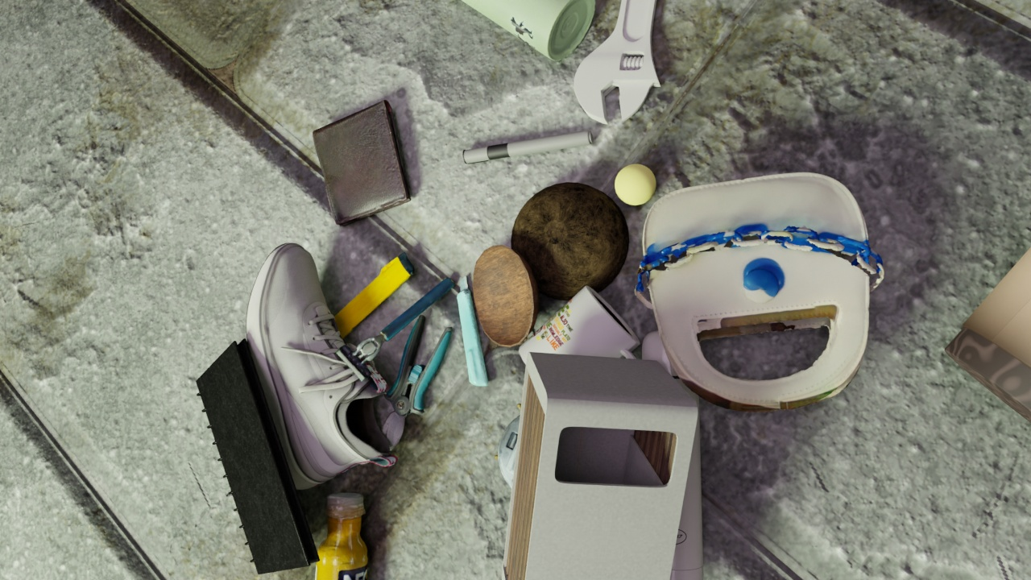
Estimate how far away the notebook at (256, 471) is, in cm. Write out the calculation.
Edge pixels: (222, 352), (293, 569)
Physical size across the line of sight ≈ 24.3 cm
Size in pixels = sqrt((293 - 222)^2 + (569 - 352)^2) = 228 px
Focal length ≈ 740 px
Depth = focal length * physical size / size in pixels = 740 * 24.3 / 228 = 78.9 cm
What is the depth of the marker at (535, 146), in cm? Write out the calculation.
Edge pixels: (462, 157), (592, 137)
Physical size across the line of sight ≈ 14.0 cm
Size in pixels = sqrt((592 - 462)^2 + (157 - 137)^2) = 132 px
Depth = focal length * physical size / size in pixels = 740 * 14.0 / 132 = 78.5 cm
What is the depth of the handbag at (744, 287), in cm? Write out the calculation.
Edge pixels: (637, 275), (884, 275)
Physical size across the line of sight ≈ 21.0 cm
Size in pixels = 884 - 637 = 247 px
Depth = focal length * physical size / size in pixels = 740 * 21.0 / 247 = 62.9 cm
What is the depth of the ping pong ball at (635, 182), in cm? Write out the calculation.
Edge pixels: (613, 184), (656, 184)
Physical size across the line of sight ≈ 4.2 cm
Size in pixels = 656 - 613 = 43 px
Depth = focal length * physical size / size in pixels = 740 * 4.2 / 43 = 72.3 cm
